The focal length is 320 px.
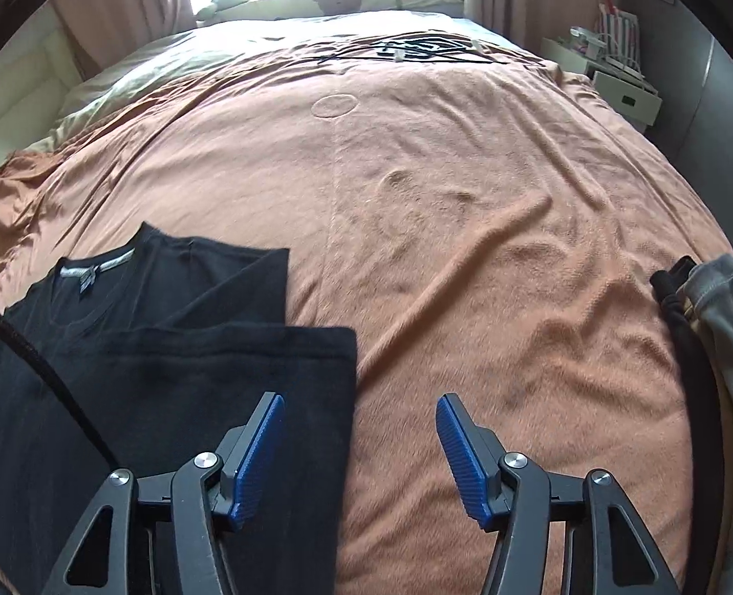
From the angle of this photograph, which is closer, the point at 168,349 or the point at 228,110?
the point at 168,349

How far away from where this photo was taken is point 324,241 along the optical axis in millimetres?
227

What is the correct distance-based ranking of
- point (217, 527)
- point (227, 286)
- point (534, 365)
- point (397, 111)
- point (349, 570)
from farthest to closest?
point (397, 111) → point (227, 286) → point (534, 365) → point (349, 570) → point (217, 527)

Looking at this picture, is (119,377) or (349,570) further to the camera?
(119,377)

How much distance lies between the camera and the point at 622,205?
0.224 m

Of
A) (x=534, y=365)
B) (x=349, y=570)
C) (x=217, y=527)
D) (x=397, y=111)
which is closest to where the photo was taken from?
(x=217, y=527)

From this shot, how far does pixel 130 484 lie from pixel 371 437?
121 millimetres

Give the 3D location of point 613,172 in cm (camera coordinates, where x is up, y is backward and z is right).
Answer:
(13.8, -25.0, 25.9)

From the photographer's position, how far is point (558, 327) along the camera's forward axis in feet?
0.563

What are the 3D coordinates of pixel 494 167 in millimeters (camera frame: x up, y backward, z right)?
(116, -254, 111)

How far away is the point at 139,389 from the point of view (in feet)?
0.582

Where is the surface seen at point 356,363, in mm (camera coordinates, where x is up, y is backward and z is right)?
(-36, -178, -5)

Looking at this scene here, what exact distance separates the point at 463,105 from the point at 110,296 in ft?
1.337

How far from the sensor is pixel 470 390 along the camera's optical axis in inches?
6.45

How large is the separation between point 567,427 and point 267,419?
151mm

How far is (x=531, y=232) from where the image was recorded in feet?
0.697

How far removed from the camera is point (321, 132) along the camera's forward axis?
310mm

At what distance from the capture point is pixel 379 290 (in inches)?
7.90

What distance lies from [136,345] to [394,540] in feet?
0.687

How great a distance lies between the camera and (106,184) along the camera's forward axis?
37.8 cm

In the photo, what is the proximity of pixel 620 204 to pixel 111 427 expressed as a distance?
1.488 feet

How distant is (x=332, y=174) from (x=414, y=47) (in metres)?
0.422

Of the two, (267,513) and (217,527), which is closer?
(217,527)
